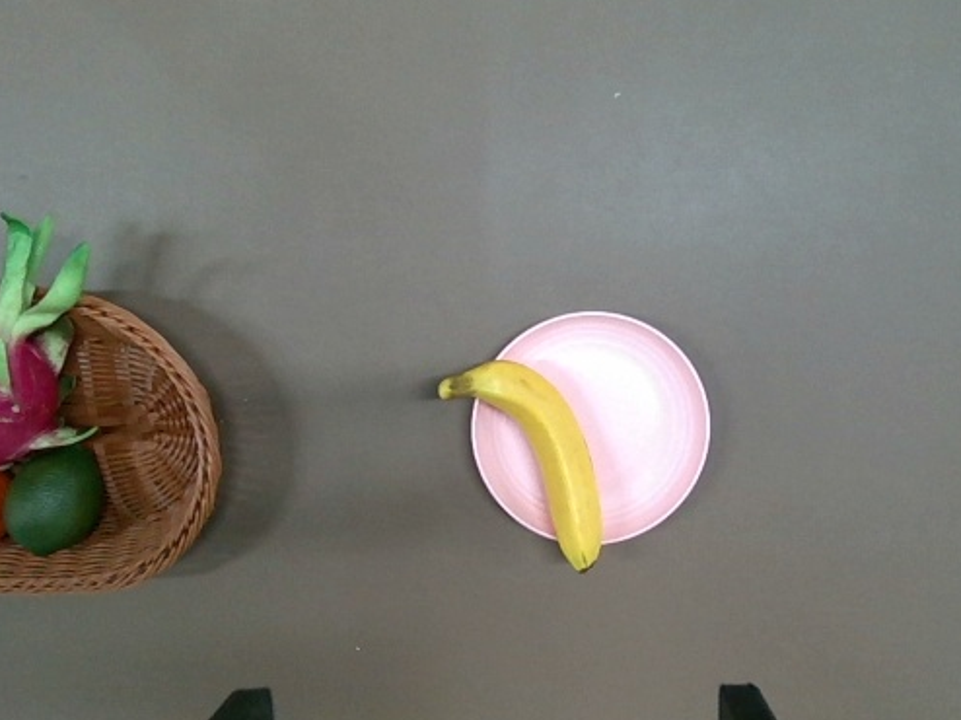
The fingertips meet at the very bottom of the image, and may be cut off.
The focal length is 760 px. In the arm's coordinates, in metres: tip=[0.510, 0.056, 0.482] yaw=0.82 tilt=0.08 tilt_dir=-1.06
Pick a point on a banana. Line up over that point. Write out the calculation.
Banana: pixel (514, 388)
Spot straight below the gripper: (542, 391)
Gap right in the picture ≈ -0.021 m
Gap up in the picture ≈ 0.005 m
Picture right, in the arm's axes = (cos(yaw), sin(yaw)) = (cos(0.82), sin(0.82)) = (0.682, 0.731)
Picture up, in the arm's axes = (-sin(yaw), cos(yaw)) = (-0.731, 0.682)
Move = gap right · picture right + gap up · picture up = -0.021 · (0.682, 0.731) + 0.005 · (-0.731, 0.682) = (-0.018, -0.012) m
Goal = tip + move = (0.510, 0.056) + (-0.018, -0.012) = (0.492, 0.044) m
Length of the move = √((-0.018)² + (-0.012)²) = 0.022 m
Lined up already (within 0.02 m)? 0.022 ≥ 0.02, so no
